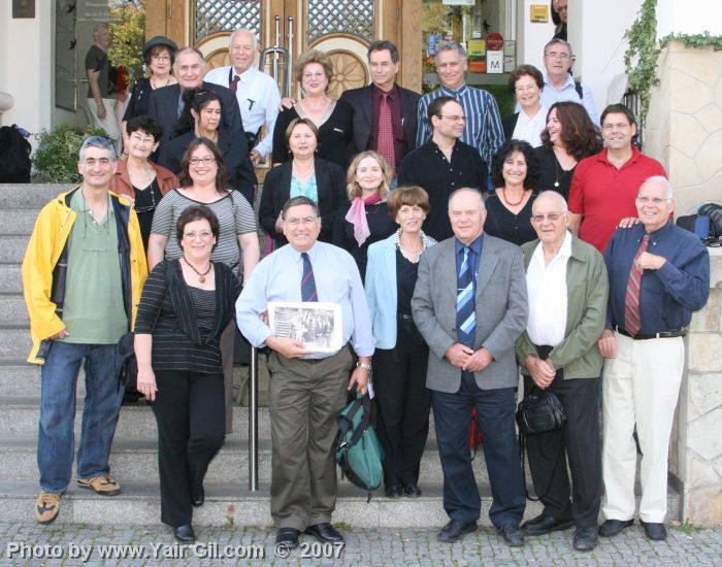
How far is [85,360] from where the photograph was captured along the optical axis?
5.65 metres

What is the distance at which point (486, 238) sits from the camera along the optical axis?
17.8 ft

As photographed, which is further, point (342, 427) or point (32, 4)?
point (32, 4)

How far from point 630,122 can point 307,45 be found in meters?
4.86

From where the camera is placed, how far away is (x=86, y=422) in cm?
568

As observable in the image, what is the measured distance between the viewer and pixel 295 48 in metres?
10.1

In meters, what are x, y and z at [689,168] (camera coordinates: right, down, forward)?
(2.16, -0.75, 6.70)

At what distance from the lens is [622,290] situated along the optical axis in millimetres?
5363

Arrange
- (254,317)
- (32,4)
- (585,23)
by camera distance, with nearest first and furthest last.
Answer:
1. (254,317)
2. (585,23)
3. (32,4)

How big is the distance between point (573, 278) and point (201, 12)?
6220mm

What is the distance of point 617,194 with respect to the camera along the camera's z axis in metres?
5.95

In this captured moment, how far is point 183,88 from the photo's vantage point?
687 cm

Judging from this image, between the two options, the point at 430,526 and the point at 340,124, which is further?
the point at 340,124

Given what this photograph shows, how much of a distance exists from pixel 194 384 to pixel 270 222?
55.6 inches

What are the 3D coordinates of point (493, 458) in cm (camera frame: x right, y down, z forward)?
(70, 92, 538)

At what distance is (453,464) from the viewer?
5438 millimetres

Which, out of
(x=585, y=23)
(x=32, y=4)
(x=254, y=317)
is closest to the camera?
(x=254, y=317)

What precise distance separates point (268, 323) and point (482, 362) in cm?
112

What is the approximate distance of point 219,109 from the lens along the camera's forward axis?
6.50 meters

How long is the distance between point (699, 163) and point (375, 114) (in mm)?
2189

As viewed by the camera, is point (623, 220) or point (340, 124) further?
point (340, 124)

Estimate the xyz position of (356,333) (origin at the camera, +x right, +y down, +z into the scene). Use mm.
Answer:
(-25, 265, 5395)

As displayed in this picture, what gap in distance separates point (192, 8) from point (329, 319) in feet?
19.7
